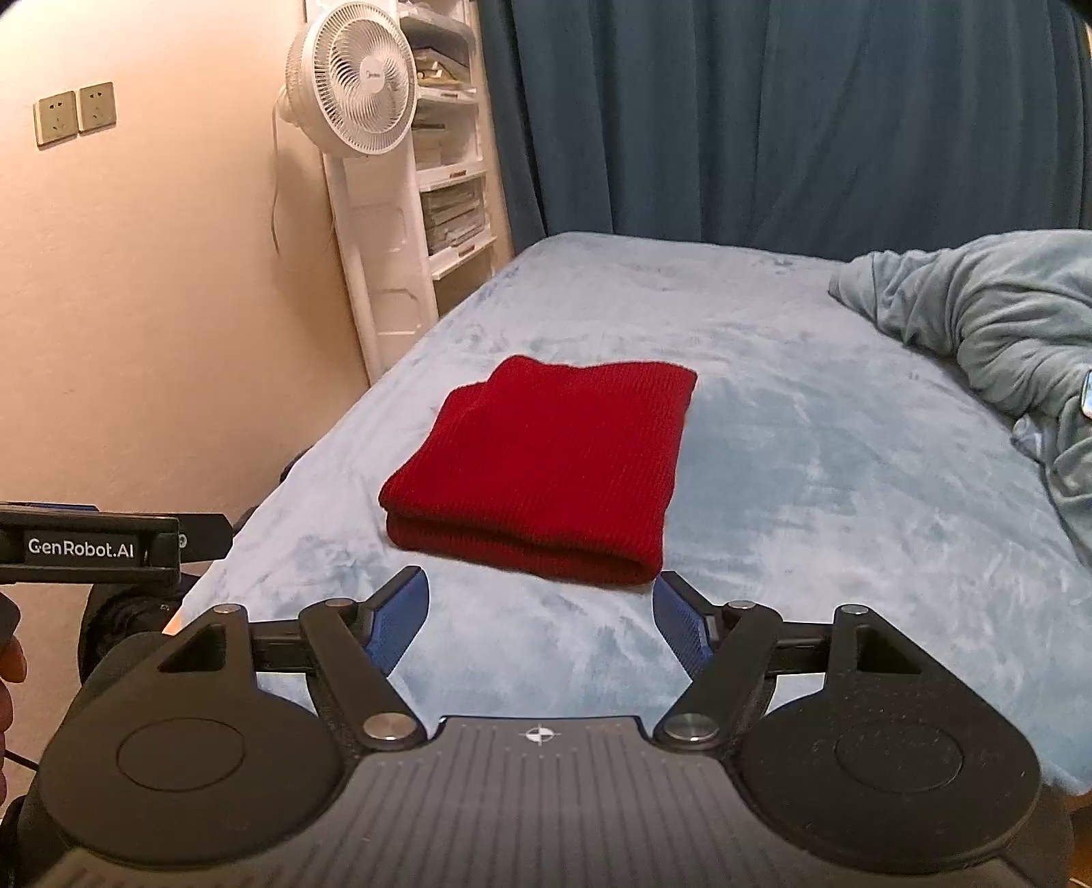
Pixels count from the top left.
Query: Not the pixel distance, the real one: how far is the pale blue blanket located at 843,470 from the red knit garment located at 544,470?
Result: 0.37m.
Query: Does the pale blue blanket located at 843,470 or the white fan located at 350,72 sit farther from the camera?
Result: The white fan.
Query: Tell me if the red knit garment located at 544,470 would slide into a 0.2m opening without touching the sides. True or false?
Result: False.
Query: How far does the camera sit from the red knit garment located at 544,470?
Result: 0.46m.
